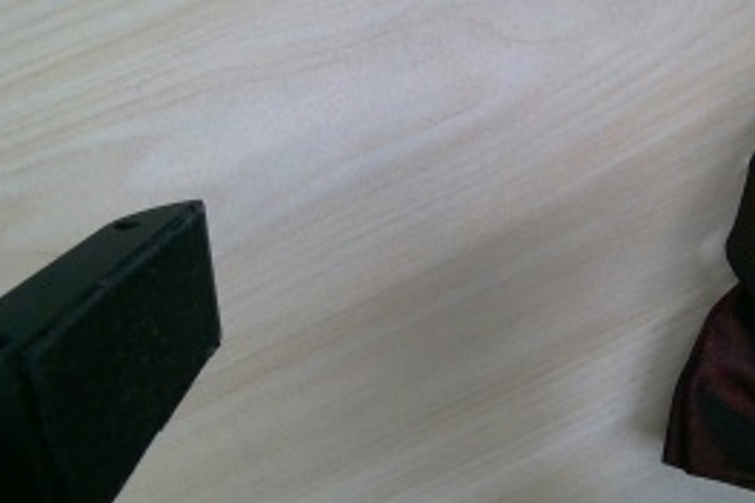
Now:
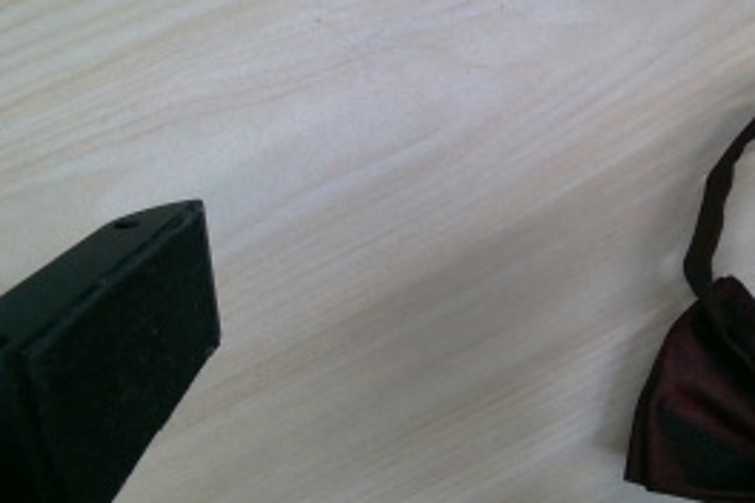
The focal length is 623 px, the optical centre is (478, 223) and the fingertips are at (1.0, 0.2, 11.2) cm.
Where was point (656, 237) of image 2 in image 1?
[698, 218]
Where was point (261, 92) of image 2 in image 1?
[298, 62]
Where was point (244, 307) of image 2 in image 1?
[278, 277]
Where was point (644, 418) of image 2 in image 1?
[684, 401]
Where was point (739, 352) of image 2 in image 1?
out of view
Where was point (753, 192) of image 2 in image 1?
out of view
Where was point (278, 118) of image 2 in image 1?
[315, 89]
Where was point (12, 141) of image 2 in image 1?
[47, 106]
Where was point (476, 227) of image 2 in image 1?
[513, 203]
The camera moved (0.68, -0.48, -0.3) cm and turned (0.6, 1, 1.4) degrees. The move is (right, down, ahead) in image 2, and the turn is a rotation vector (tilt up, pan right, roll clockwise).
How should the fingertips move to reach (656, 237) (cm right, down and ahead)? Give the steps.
In image 1: (698, 218)
Lens distortion: small
Corrected for the turn = (698, 218) rotated by (-0.6, -1, -1.4) degrees = (686, 219)
Disparity in x = 686 − 656 = 30 px
Pixels from centre = 686 − 478 = 208 px
Depth = (focal length × move right − pixels from centre × move ahead) / disparity = (623 × 0.68 − 208 × (-0.3)) / 30 = (423.64 − (-62.4)) / 30 = 486.04 / 30 = 16.2 cm
Right of the camera = (x − centre x) × depth / focal length = (656 − 478) × 16.2 / 623 = 4.6 cm
Down from the camera = (y − centre y) × depth / focal length = (237 − 223) × 16.2 / 623 = 0.4 cm
Offset = (right, down, depth) − fingertips = (4.6, 0.4, 16.2) − (1.0, 0.2, 11.2) = (3.6, 0.2, 5.0) cm
Between the fingers? no
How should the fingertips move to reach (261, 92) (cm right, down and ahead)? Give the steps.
In image 1: (298, 62)
Lens distortion: small
Corrected for the turn = (298, 62) rotated by (-0.6, -1, -1.4) degrees = (283, 73)
Disparity in x = 283 − 261 = 22 px
Pixels from centre = 283 − 478 = -195 px
Depth = (focal length × move right − pixels from centre × move ahead) / disparity = (623 × 0.68 − (-195) × (-0.3)) / 22 = (423.64 − 58.5) / 22 = 365.14 / 22 = 16.6 cm
Right of the camera = (x − centre x) × depth / focal length = (261 − 478) × 16.6 / 623 = -5.8 cm
Down from the camera = (y − centre y) × depth / focal length = (92 − 223) × 16.6 / 623 = -3.5 cm
Offset = (right, down, depth) − fingertips = (-5.8, -3.5, 16.6) − (1.0, 0.2, 11.2) = (-6.8, -3.7, 5.4) cm
Between the fingers? no
